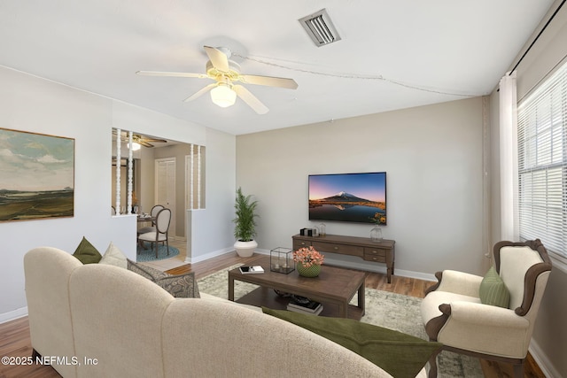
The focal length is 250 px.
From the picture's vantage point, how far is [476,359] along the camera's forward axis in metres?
1.97

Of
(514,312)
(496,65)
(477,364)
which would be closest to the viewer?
(514,312)

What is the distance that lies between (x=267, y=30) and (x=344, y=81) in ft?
4.05

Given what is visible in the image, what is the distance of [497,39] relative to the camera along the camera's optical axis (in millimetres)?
2105

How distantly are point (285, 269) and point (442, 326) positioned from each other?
4.77ft

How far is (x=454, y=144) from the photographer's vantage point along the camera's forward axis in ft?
11.7

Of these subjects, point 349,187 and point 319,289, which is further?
point 349,187

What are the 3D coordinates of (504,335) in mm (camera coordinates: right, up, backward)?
(1396, -929, -1585)

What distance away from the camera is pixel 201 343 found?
82 cm

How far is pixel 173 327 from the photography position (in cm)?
90

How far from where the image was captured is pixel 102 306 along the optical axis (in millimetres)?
1188

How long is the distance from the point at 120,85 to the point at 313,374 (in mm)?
3571

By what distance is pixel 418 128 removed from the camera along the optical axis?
3.79m

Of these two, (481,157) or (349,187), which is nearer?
(481,157)

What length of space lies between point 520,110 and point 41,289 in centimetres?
420

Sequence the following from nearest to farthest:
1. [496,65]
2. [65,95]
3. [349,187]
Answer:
1. [496,65]
2. [65,95]
3. [349,187]

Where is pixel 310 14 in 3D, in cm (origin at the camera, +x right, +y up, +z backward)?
(19, 126, -181)

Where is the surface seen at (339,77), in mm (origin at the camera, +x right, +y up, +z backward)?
(625, 1239, -2785)

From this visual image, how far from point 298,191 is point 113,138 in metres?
4.63

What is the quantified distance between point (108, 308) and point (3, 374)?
1536 millimetres

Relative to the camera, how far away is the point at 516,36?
207 cm

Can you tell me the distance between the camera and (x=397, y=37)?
207 centimetres

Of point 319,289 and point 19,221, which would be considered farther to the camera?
point 19,221
